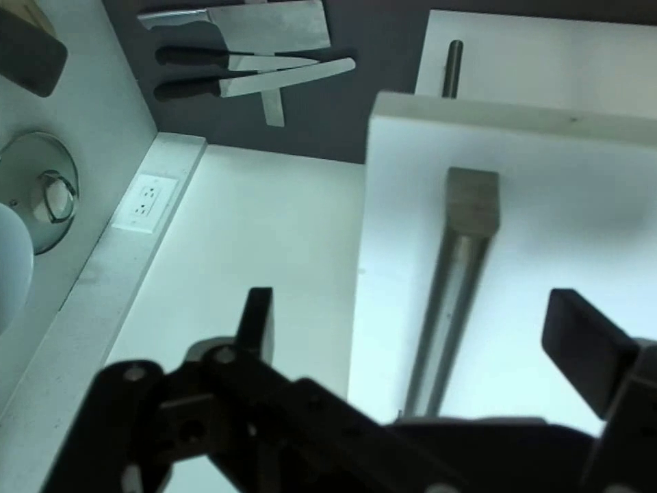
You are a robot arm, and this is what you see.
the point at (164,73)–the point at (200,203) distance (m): 0.231
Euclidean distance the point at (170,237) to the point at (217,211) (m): 0.096
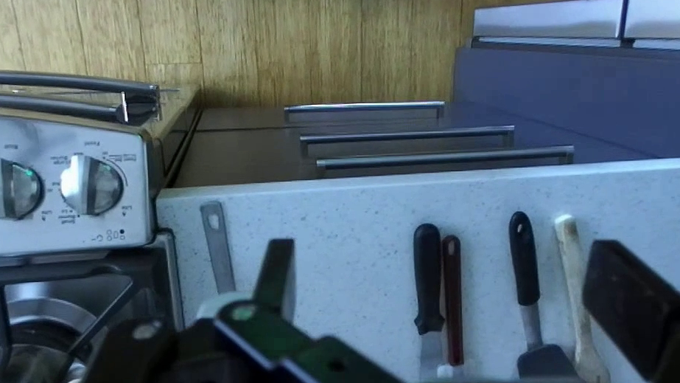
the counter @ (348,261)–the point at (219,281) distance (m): 0.138
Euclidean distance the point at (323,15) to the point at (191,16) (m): 0.349
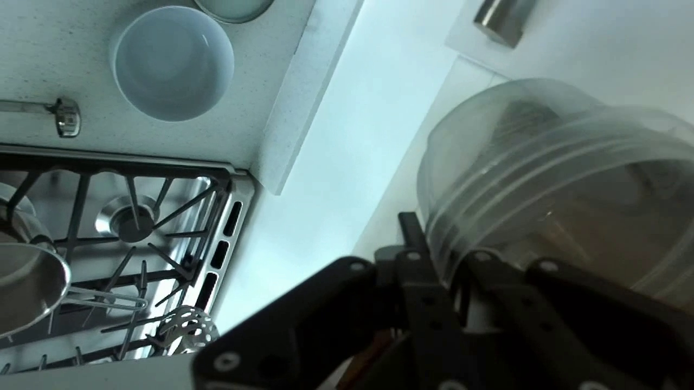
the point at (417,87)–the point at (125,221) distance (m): 0.587
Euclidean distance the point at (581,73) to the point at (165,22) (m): 0.580
